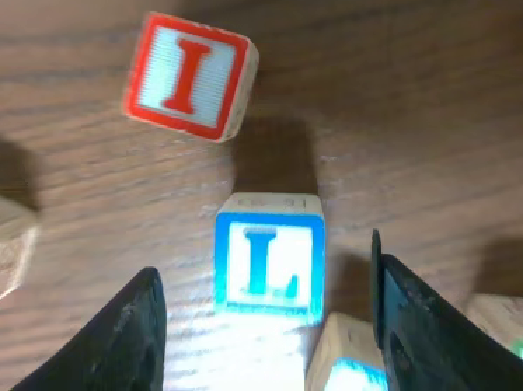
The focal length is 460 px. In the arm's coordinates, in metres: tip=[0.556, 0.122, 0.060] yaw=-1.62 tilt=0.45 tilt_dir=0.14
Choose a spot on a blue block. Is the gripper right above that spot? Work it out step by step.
Blue block: pixel (268, 244)
Where the gripper would land: (266, 267)
Gap right in the image ≈ 0.001 m
Gap up in the image ≈ 0.006 m
Image right, in the arm's axes = (cos(yaw), sin(yaw)) = (cos(-1.62), sin(-1.62)) = (-0.049, -0.999)
Image up, in the arm's axes = (-sin(yaw), cos(yaw)) = (0.999, -0.049)
Move = gap right × image right + gap up × image up = 0.001 × (-0.049, -0.999) + 0.006 × (0.999, -0.049) = (0.006, -0.001) m
New position = tip + move = (0.556, 0.122) + (0.006, -0.001) = (0.562, 0.121) m
Distance to move = √(0.006² + (-0.001)²) = 0.006 m
Lined up (within 0.02 m)? 0.006 < 0.02, so yes
